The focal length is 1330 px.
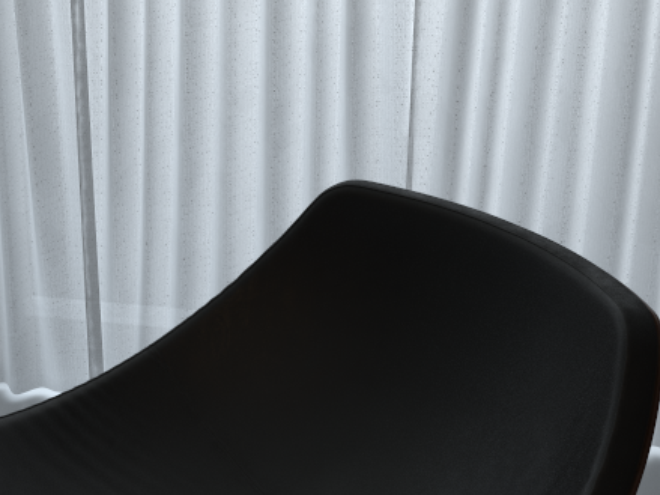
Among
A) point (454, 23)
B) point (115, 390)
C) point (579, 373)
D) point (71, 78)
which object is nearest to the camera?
point (579, 373)

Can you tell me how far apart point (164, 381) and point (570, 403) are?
0.60 metres

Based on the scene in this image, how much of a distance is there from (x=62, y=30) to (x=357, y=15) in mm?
548

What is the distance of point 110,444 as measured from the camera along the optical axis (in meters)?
1.84

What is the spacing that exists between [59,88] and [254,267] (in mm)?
721

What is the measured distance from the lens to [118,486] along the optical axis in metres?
1.81

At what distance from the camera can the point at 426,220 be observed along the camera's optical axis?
6.13ft

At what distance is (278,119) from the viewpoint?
93.2 inches

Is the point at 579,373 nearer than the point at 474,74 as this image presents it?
Yes

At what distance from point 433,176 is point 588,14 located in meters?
0.41

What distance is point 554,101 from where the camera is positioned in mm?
2332

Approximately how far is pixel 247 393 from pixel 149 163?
0.68m

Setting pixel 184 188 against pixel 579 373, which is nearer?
pixel 579 373

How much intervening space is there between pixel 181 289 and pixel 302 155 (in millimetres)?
351

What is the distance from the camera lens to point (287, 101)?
7.81 feet

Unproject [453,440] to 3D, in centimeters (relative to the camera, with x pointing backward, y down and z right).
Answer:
(-179, 26, 17)

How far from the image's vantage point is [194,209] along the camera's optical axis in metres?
2.48

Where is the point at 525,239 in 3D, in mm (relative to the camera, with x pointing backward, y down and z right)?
(-1763, -10, 260)

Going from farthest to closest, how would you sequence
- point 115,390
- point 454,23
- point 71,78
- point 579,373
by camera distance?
point 71,78, point 454,23, point 115,390, point 579,373

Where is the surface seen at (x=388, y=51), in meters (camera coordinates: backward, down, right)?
(-2.33, -0.35, 0.10)

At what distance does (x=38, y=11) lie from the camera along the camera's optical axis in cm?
239

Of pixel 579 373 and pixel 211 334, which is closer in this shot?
pixel 579 373

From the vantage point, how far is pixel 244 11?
2.34 meters
